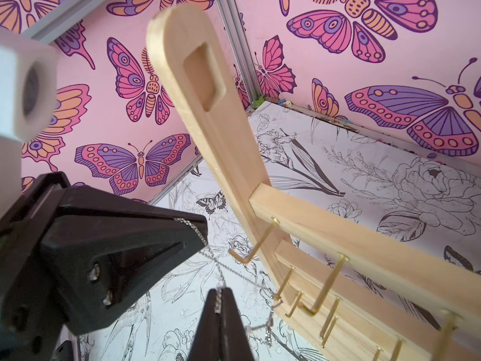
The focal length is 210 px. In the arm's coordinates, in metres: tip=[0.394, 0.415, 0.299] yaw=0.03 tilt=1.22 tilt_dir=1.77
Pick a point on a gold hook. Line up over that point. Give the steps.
Gold hook: at (250, 256)
Spot straight below the gripper: (304, 356)
Gap right in the image ≈ 0.002 m
Gap up in the image ≈ 0.038 m
Image right, in the arm's axes = (cos(yaw), sin(yaw)) = (cos(0.03), sin(0.03)) = (1.000, 0.030)
Image up, in the arm's axes = (-sin(yaw), cos(yaw)) = (-0.030, 1.000)
Move = gap right × image right + gap up × image up = 0.002 × (1.000, 0.030) + 0.038 × (-0.030, 1.000) = (0.001, 0.038) m
New position = tip + move = (0.394, 0.415) + (0.001, 0.038) = (0.395, 0.453) m
Distance to move = √(0.001² + 0.038²) = 0.038 m
Already lined up (within 0.02 m)? 0.038 ≥ 0.02, so no
